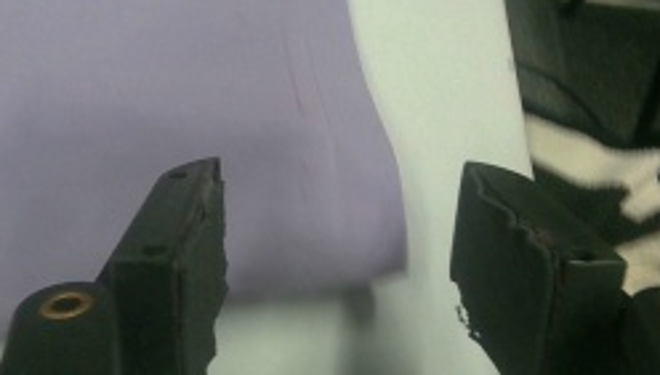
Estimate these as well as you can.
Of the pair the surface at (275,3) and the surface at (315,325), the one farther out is the surface at (275,3).
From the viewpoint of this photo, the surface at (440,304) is 13.8 centimetres away.
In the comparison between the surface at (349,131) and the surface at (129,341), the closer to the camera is the surface at (129,341).
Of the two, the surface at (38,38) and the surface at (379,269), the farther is the surface at (38,38).
